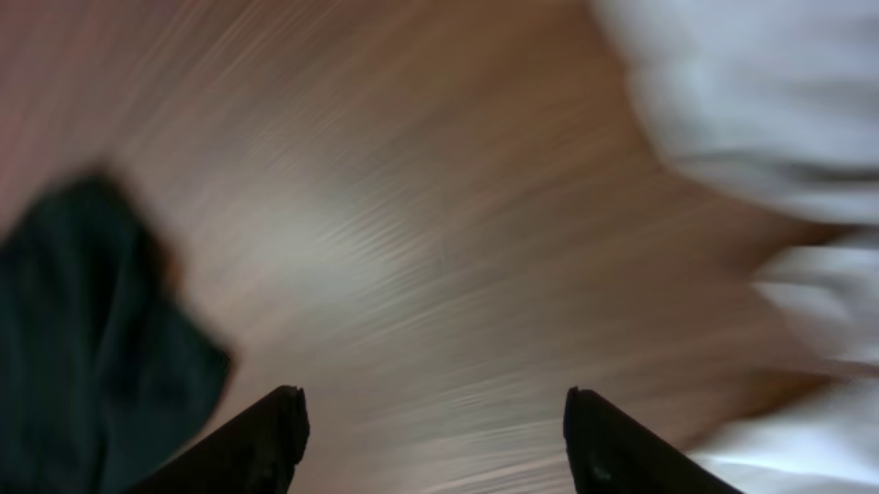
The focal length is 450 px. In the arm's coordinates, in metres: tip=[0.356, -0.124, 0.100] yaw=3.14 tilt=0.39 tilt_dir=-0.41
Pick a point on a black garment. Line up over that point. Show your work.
Black garment: pixel (114, 369)
Where the gripper would land: (527, 261)
Offset right in the picture ≈ -0.312 m
Offset up in the picture ≈ -0.126 m
Picture right, in the arm's axes = (cos(yaw), sin(yaw)) = (cos(3.14), sin(3.14)) = (-1.000, 0.002)
Picture up, in the arm's axes = (-sin(yaw), cos(yaw)) = (-0.002, -1.000)
Move = offset right * picture right + offset up * picture up = -0.312 * (-1.000, 0.002) + (-0.126) * (-0.002, -1.000) = (0.312, 0.125) m
Goal = tip + move = (0.356, -0.124) + (0.312, 0.125) = (0.668, 0.001) m
Length of the move = sqrt(0.312^2 + 0.125^2) = 0.336 m
Lined up to begin with (within 0.02 m)? 0.336 >= 0.02, so no
